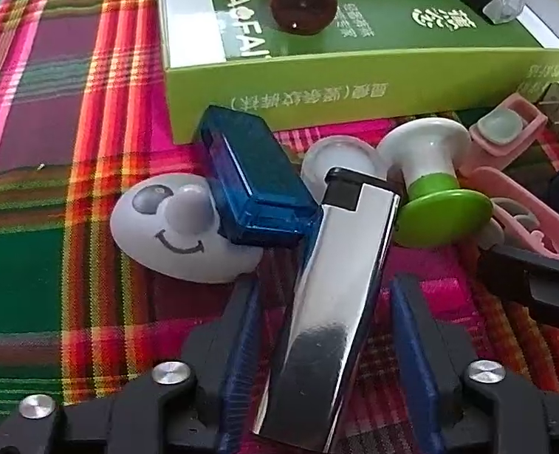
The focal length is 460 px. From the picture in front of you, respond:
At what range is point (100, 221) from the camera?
0.144 m

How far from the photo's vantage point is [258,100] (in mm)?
152

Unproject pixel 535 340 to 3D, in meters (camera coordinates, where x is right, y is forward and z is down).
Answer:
(0.082, 0.130, 0.040)

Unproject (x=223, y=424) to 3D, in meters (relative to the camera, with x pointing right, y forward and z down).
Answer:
(-0.011, 0.076, 0.036)

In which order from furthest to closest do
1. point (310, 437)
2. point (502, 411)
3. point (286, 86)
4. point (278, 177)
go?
point (286, 86)
point (278, 177)
point (310, 437)
point (502, 411)

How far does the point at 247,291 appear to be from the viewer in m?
0.109

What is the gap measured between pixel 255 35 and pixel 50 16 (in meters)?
0.116

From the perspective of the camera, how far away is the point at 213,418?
0.249 feet

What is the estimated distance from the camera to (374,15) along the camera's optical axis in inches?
8.61

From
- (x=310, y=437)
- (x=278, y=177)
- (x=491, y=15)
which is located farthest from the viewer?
(x=491, y=15)

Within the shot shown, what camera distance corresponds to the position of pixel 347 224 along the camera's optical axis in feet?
0.400

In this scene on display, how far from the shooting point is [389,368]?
125mm

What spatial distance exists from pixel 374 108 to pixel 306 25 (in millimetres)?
60

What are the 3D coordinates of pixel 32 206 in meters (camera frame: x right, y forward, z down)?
(-0.088, 0.146, -0.005)

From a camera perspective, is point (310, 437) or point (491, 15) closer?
point (310, 437)

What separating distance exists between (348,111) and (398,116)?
0.080ft

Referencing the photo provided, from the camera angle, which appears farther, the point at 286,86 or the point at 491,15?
the point at 491,15

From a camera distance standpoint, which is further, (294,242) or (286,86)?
(286,86)

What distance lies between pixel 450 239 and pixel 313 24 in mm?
121

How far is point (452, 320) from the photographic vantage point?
13.4 cm

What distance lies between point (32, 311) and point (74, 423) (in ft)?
0.216

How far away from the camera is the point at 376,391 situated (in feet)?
0.398
